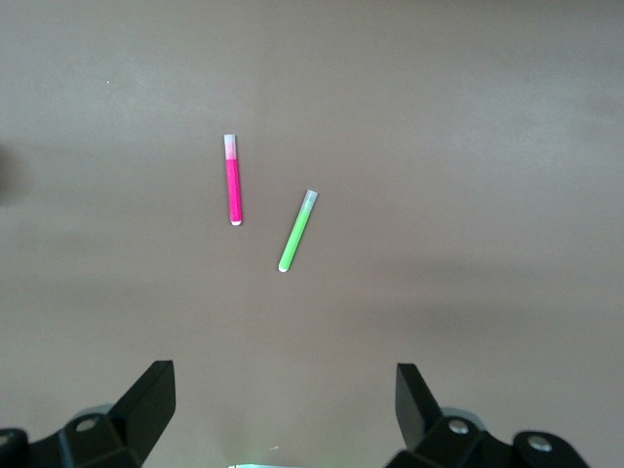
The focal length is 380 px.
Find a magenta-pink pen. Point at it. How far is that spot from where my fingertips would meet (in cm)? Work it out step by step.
Where the fingertips would meet: at (289, 372), depth ≈ 16.4 cm
Magenta-pink pen: at (228, 138), depth ≈ 54.8 cm
Forward = object depth − fingertip depth = 54.8 − 16.4 = 38.4 cm
Right of the fingertips ≈ -11.4 cm
Down from the fingertips ≈ -20.0 cm
Straight-line distance = √(forward² + right² + down²) = √(38.4² + (-11.4)² + (-20.0)²) = 44.8 cm
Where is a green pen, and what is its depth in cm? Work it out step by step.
Location: (310, 197)
Opposite edges: (281, 271), (313, 191)
Size in pixels = √((313 − 281)² + (271 − 191)²) = 86 px
Actual size ≈ 13.2 cm
Distance from the camera = focal length × actual size / size in pixels = 380 × 13.2 / 86 = 58.3 cm
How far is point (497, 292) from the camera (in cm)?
60.6
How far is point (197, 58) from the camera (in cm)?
53.2
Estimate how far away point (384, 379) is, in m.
0.628
